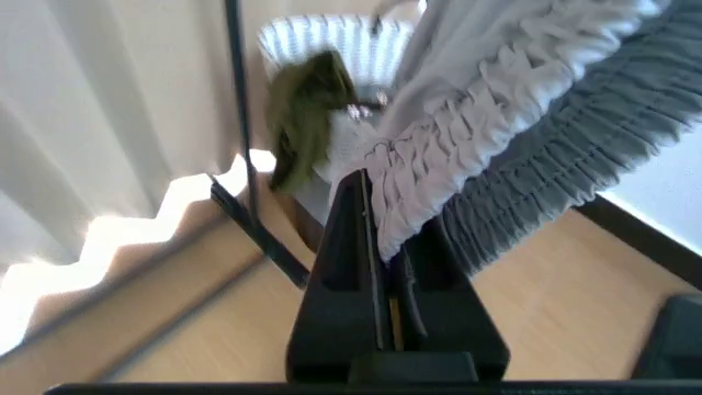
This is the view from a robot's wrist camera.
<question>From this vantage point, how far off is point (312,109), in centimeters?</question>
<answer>50.3cm</answer>
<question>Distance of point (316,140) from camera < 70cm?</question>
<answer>yes</answer>
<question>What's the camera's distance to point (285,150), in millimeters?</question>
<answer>529mm</answer>
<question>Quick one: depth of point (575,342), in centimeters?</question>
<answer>80.2cm</answer>
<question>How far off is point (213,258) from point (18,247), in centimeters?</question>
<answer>34.9cm</answer>
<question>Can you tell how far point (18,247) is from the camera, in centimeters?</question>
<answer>65.9cm</answer>
